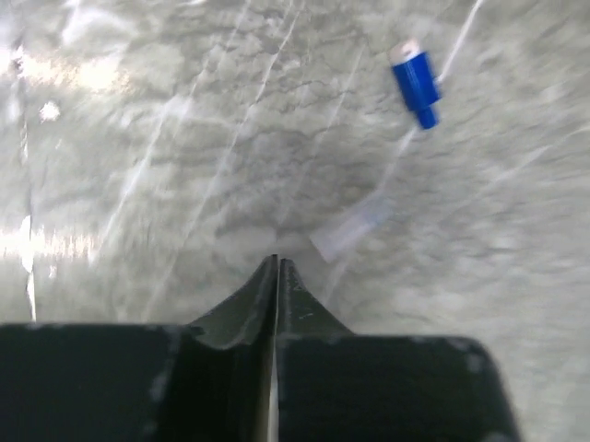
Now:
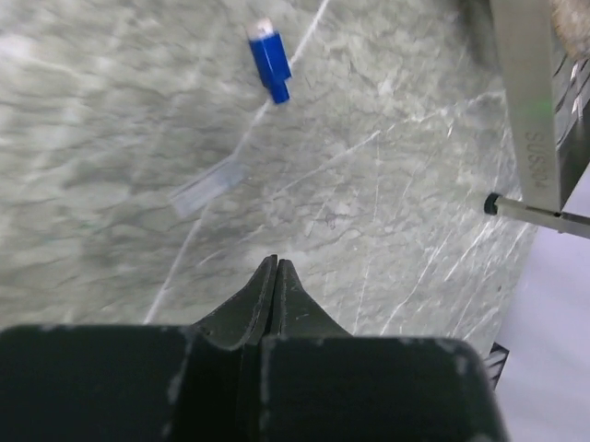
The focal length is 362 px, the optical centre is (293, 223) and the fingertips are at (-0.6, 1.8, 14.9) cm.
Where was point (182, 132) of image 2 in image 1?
[325, 170]
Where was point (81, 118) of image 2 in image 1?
[232, 166]
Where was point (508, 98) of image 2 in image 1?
out of view
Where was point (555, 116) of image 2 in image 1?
out of view
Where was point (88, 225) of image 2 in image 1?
[239, 271]
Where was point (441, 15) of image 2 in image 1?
out of view
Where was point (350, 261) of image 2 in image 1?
[517, 303]
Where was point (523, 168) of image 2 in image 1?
out of view
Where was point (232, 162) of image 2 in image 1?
[377, 197]
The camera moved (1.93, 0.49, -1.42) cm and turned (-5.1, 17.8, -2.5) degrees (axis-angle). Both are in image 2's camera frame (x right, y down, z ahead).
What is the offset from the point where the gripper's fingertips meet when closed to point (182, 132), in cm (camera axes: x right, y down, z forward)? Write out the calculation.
Match in image 1: (325, 170)
Lens distortion: small
With the camera's turn undone = (325, 170) rotated by (5.1, -17.8, 2.5) degrees = (214, 134)
Parallax in x = 214 - 182 = 32 px
Pixels from centre = 214 - 293 = -79 px
Depth = (focal length · move right - pixels from centre · move ahead) / parallax = (362 · 1.93 - (-79) · (-1.42)) / 32 = (698.66 - 112.18) / 32 = 586.48 / 32 = 18.3 cm
Right of the camera = (x - centre x) · depth / focal length = (182 - 293) · 18.3 / 362 = -5.6 cm
Down from the camera = (y - centre y) · depth / focal length = (132 - 223) · 18.3 / 362 = -4.6 cm
From the fingertips = (right, down, depth) - fingertips = (-5.6, -4.6, 18.3) - (-0.6, 1.8, 14.9) = (-5.0, -6.4, 3.4) cm
Would closing now pinch that exact spot? no
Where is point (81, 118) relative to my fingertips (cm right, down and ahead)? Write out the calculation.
Match in image 1: (232, 166)
Lens distortion: small, but the parallax is too slight for a reliable depth
Depth by eye ≈ 15.1 cm
Right of the camera ≈ -9.0 cm
Down from the camera ≈ -4.4 cm
From the fingertips = (right, down, depth) - fingertips = (-9.0, -4.4, 15.1) - (-0.6, 1.8, 14.9) = (-8.4, -6.2, 0.2) cm
Would closing now pinch that exact spot? no
